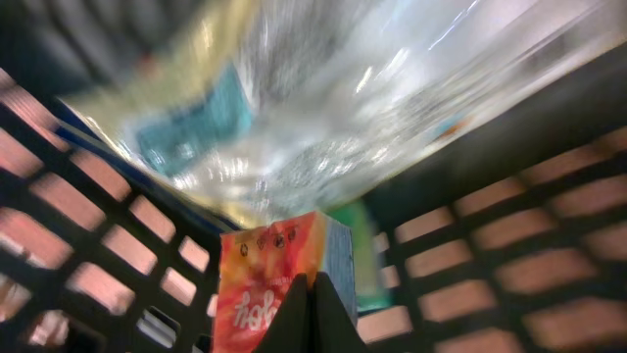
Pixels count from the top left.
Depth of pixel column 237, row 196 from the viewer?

0.153 meters

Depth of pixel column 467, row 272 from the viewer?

0.140 meters

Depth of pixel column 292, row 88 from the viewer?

0.114 meters

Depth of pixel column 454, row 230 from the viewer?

0.157 meters

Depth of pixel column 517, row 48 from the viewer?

0.105 meters

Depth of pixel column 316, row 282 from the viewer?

0.087 meters

